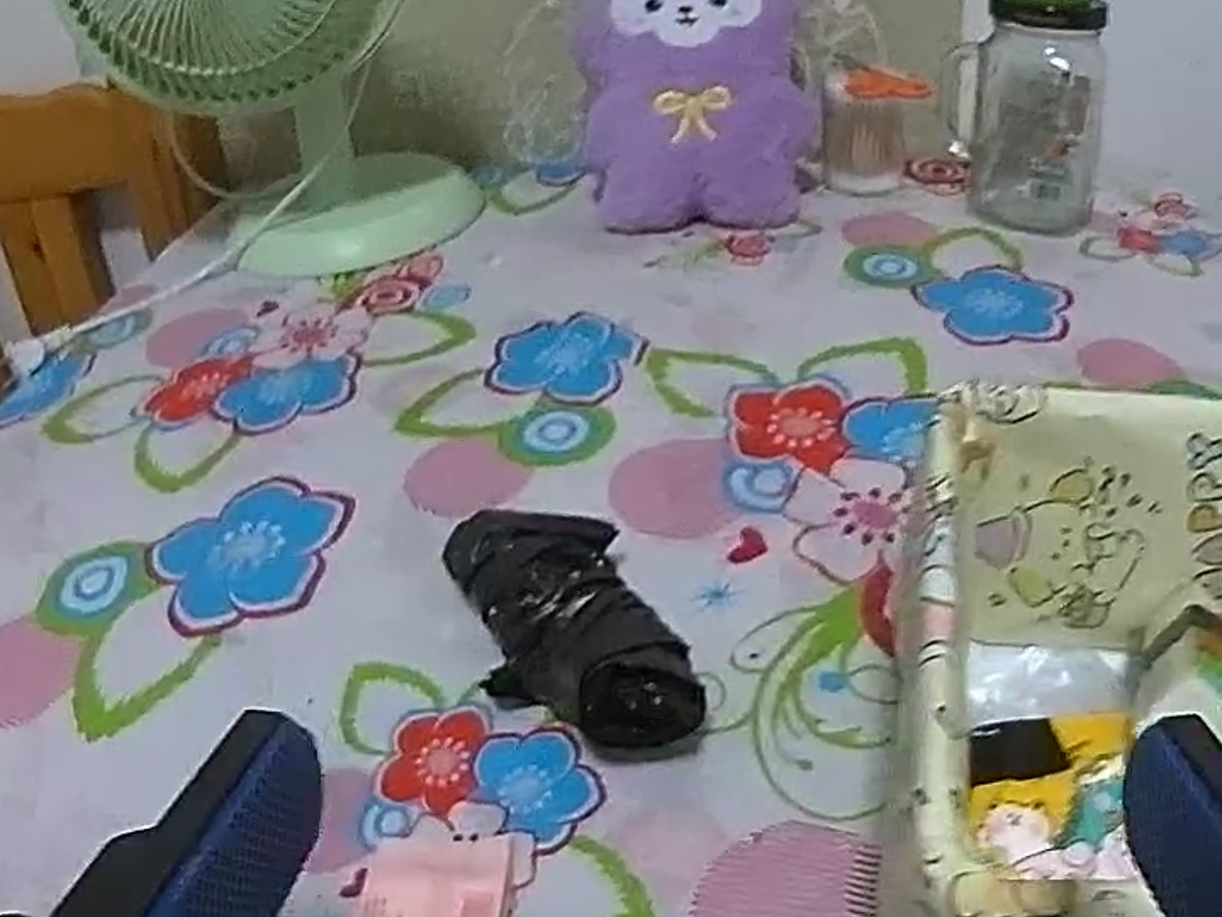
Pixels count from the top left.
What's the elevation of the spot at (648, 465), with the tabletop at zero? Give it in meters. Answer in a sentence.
Its height is 0.000 metres.
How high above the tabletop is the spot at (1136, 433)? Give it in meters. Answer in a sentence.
Its height is 0.093 metres.
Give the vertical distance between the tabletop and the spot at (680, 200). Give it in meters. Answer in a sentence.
It's 0.020 metres up.
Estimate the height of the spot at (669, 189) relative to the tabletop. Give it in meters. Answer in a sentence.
Its height is 0.027 metres.
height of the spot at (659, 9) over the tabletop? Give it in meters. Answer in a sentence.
Its height is 0.124 metres.
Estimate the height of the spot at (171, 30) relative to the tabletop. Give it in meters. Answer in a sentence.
Its height is 0.166 metres.
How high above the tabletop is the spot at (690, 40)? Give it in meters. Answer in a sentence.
Its height is 0.108 metres.
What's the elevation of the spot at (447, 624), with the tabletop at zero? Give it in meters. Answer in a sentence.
Its height is 0.000 metres.
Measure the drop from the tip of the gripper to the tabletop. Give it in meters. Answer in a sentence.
The tips are 0.138 metres up.
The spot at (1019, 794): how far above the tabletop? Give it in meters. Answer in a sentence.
It's 0.038 metres up.
